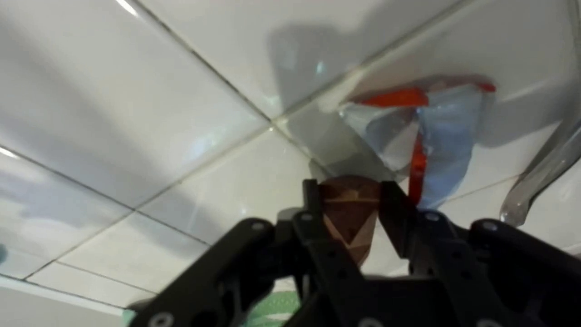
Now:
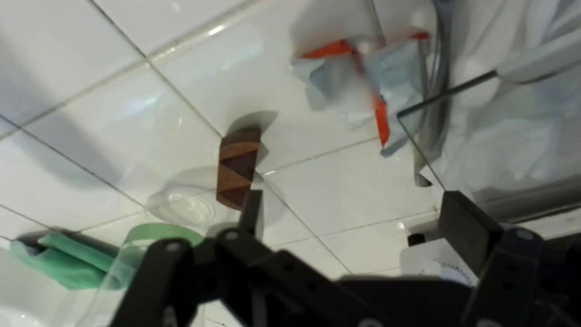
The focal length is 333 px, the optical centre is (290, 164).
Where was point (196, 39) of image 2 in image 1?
[333, 92]
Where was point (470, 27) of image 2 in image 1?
out of view
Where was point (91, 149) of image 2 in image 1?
[204, 220]
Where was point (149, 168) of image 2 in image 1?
hidden
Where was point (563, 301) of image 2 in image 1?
on the gripper
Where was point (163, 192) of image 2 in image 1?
hidden
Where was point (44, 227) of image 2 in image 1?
[154, 294]
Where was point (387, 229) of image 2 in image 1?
hidden
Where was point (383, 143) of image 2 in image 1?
moved
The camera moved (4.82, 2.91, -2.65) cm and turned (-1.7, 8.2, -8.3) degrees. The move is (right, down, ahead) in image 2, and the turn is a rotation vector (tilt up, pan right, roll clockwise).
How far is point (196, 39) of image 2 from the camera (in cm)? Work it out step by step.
Match in image 1: (333, 92)
Lens distortion: small
Corrected for the turn = (333, 92) rotated by (1.7, -8.2, 8.3) degrees = (296, 86)
Shift in x = 296 - 196 = 100 px
Pixels from centre = 296 - 290 = 6 px
Depth = (focal length * move right - pixels from centre * move ahead) / shift = (333 * 4.82 - 6 * (-2.65)) / 100 = (1605.06 - (-15.9)) / 100 = 1620.96 / 100 = 16.2 cm
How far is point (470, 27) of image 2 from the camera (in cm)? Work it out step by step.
Match in image 1: out of view, so can't triangulate
Estimated depth ≈ 14.7 cm
